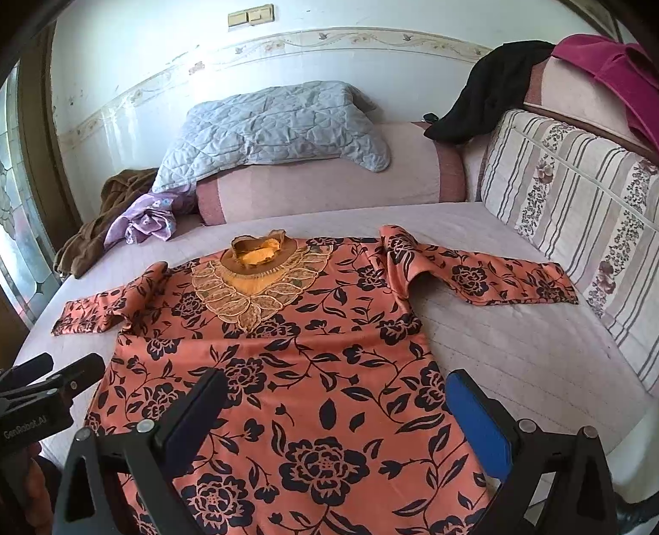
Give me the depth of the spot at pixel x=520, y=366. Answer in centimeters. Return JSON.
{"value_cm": 26.1}
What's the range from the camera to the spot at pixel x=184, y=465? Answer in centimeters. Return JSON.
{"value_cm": 5.8}
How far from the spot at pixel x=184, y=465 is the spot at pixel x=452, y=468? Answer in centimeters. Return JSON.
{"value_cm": 24.4}
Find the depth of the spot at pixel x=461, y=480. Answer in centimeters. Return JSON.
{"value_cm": 16.4}
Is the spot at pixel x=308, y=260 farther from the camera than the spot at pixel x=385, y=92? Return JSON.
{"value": false}
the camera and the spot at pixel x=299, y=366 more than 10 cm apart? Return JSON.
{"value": true}
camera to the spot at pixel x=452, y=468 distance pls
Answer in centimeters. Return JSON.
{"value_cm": 17.8}
